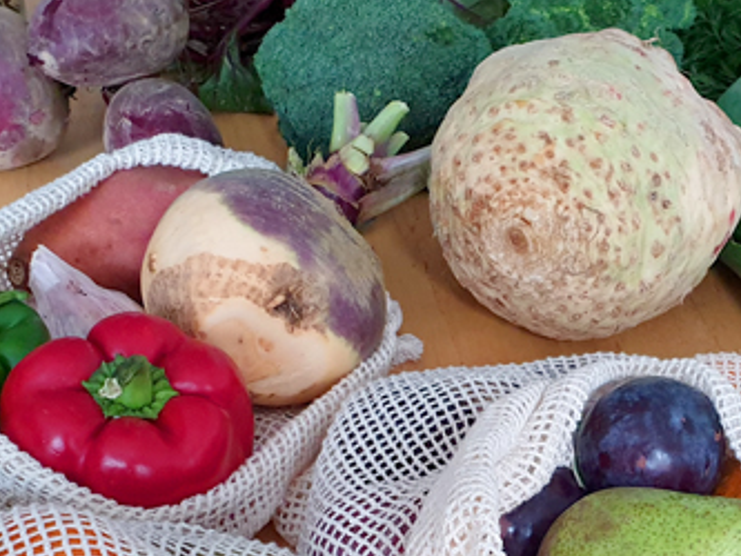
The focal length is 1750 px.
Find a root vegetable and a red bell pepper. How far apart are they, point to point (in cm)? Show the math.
Root vegetable: at (584, 185), depth ~ 67.9 cm
Red bell pepper: at (132, 412), depth ~ 61.2 cm
Gap in the image plane ~ 18.4 cm
Depth gap = 67.9 - 61.2 = 6.7 cm
Total distance = sqrt(gap in the image plane**2 + depth gap**2) = sqrt(18.4**2 + 6.7**2) = 19.6 cm
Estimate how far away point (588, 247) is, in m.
0.686
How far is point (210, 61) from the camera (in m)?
0.918
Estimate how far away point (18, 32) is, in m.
0.819
